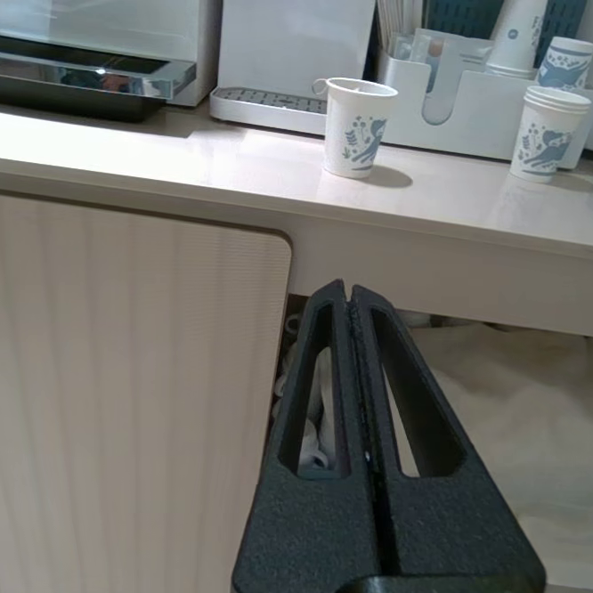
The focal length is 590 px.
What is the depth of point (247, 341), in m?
0.640
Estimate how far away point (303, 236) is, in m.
0.582
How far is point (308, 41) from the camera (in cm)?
76.8
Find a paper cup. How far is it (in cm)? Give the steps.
Pixel: (564, 68)
Edge pixels: (544, 58), (588, 69)
Size in the image = √((588 − 544)² + (69 − 58)²) = 45 px
Physical size ≈ 5.5 cm
Depth = focal length × physical size / size in the image = 590 × 5.5 / 45 = 72.1 cm
